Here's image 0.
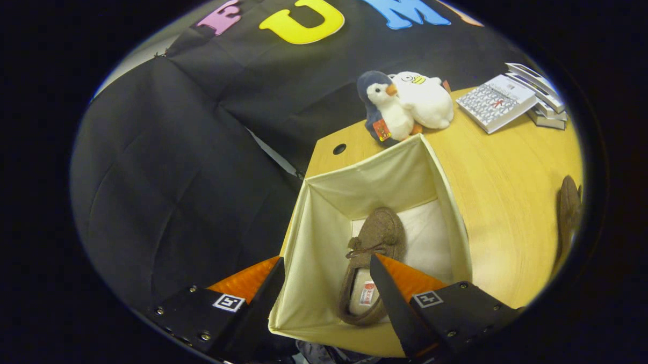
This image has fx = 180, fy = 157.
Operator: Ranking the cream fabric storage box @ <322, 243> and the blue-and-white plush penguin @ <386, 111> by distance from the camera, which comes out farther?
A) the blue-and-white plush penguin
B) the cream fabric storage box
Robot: A)
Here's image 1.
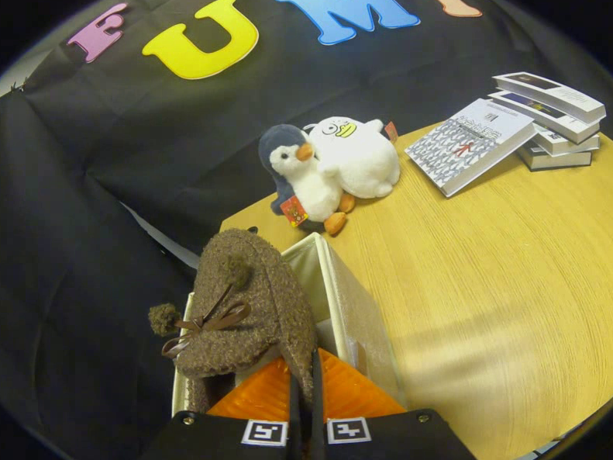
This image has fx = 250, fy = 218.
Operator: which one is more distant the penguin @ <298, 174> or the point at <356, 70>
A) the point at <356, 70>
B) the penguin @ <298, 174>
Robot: A)
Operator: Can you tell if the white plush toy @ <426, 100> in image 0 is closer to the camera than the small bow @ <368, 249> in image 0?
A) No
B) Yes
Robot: A)
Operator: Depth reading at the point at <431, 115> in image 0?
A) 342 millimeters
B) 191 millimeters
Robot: A)
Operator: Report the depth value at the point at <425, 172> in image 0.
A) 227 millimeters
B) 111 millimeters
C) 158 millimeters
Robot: A)
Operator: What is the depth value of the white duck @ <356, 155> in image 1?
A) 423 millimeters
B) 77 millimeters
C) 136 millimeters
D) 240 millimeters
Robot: A)
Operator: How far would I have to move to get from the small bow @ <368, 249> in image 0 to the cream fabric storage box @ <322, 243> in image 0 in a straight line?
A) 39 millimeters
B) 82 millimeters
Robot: B)
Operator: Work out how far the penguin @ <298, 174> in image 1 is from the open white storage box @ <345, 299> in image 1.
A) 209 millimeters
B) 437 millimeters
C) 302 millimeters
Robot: C)
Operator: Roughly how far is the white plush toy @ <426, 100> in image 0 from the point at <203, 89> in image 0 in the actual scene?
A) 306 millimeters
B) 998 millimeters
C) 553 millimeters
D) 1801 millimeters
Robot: B)
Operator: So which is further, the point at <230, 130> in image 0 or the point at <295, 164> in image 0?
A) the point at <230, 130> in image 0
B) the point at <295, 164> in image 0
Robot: B)
